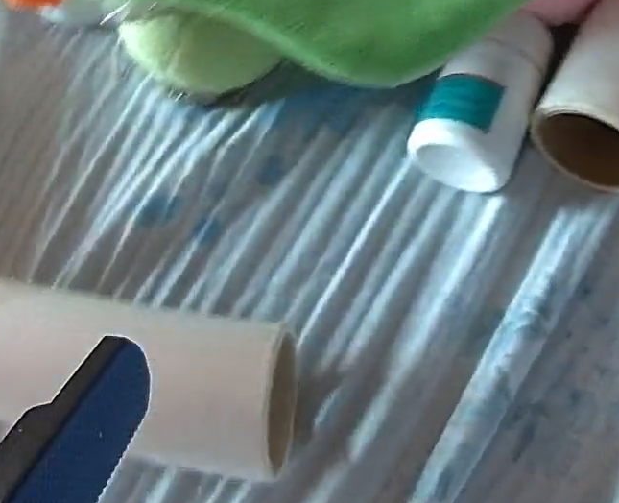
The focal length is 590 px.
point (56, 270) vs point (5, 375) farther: Point (56, 270)
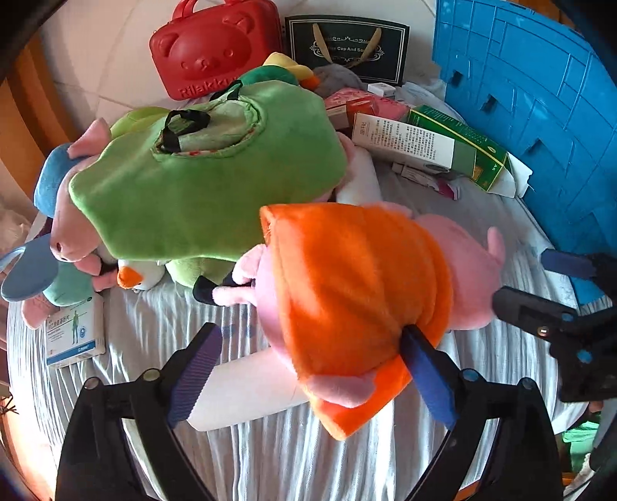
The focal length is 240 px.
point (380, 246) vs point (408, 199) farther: Point (408, 199)
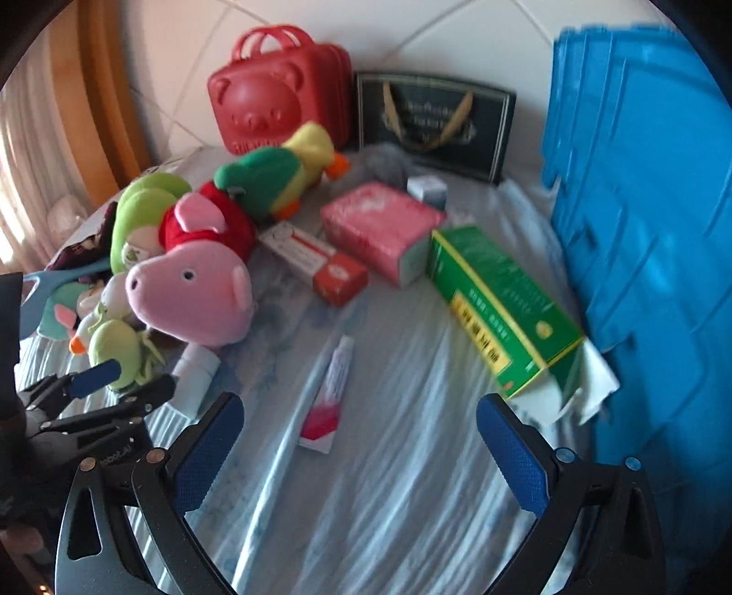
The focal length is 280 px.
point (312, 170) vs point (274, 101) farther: Point (274, 101)
